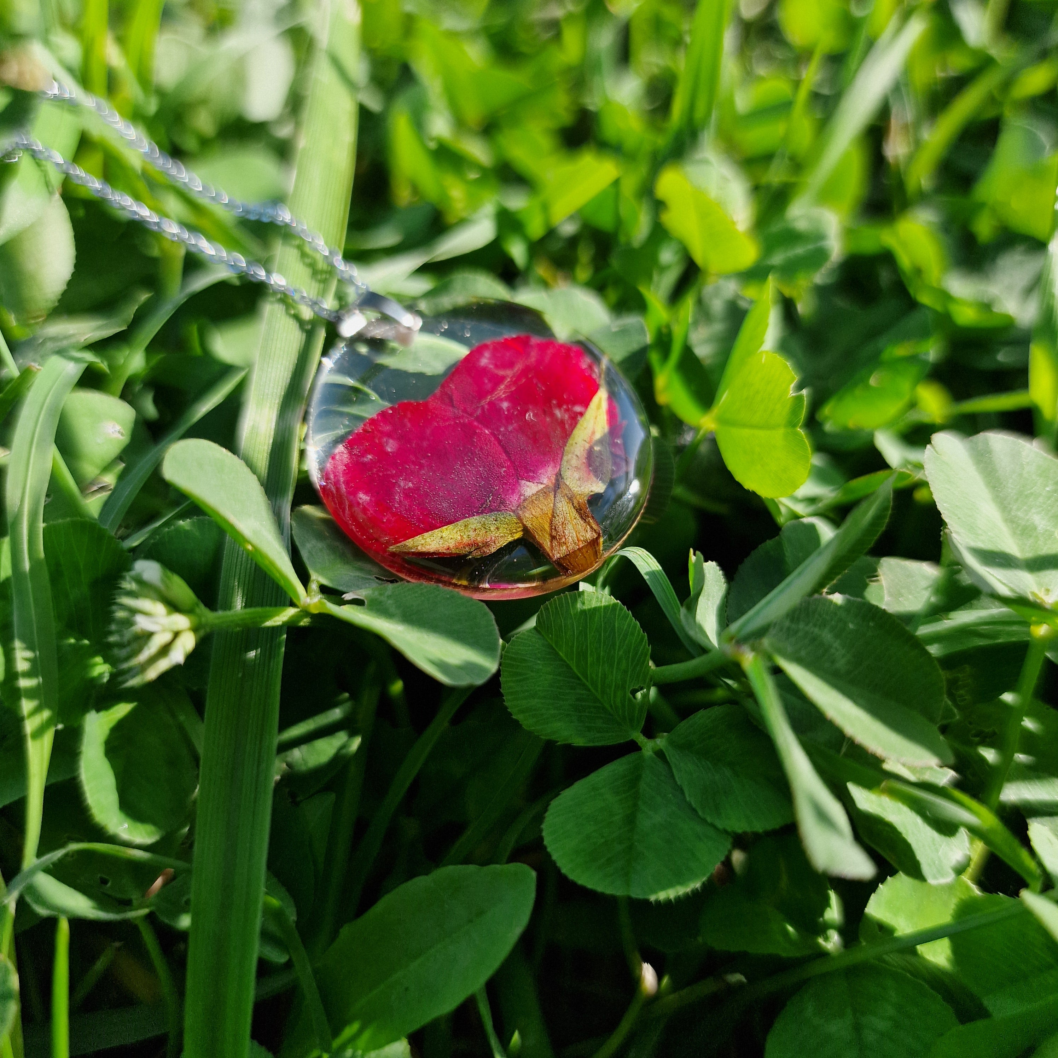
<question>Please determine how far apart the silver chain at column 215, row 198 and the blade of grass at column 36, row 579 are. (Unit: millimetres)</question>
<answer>It comes to 49 mm.</answer>
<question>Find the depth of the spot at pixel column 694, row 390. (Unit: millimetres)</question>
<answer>It's roughly 119 mm from the lens.</answer>
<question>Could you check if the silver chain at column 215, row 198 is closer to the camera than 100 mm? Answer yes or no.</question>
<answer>no</answer>
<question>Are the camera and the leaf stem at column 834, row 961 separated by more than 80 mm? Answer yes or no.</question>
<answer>yes</answer>
